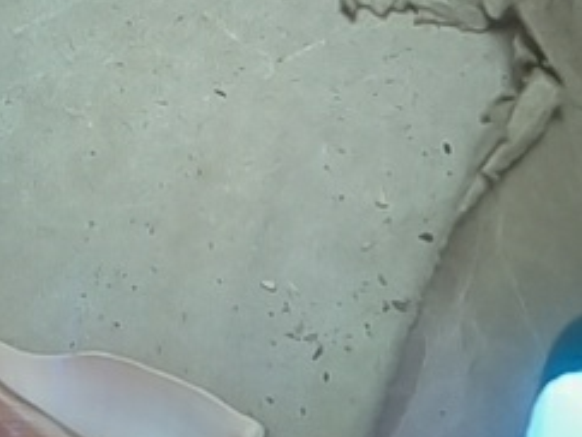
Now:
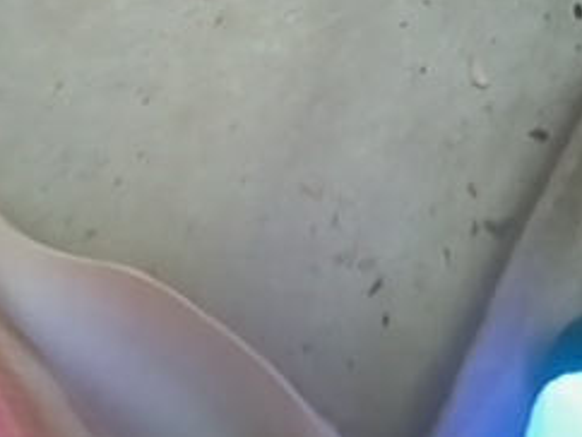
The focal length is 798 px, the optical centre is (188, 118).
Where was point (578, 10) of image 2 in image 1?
[446, 147]
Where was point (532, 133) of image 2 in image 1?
[421, 236]
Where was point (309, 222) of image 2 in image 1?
[267, 308]
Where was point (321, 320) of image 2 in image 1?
[279, 378]
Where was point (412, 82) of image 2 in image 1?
[333, 206]
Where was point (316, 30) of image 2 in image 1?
[265, 174]
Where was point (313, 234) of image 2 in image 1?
[271, 316]
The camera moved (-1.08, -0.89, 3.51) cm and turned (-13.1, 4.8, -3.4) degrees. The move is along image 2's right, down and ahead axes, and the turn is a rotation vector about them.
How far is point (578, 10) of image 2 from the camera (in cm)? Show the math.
Match in image 1: (446, 147)
Lens distortion: too large to triangulate
Depth ≈ 7.6 cm
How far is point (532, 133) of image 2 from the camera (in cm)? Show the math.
Match in image 1: (421, 236)
Lens distortion: small
With the camera's turn undone = (421, 236) rotated by (13.1, -4.8, 3.4) degrees = (346, 63)
Parallax in x = 346 − 532 = -186 px
Pixels from centre = 346 − 188 = 158 px
Depth = (focal length × move right − pixels from centre × move ahead) / parallax = (798 × (-1.08) − 158 × 3.51) / (-186) = (-861.84 − 554.58) / (-186) = -1416.42 / (-186) = 7.6 cm
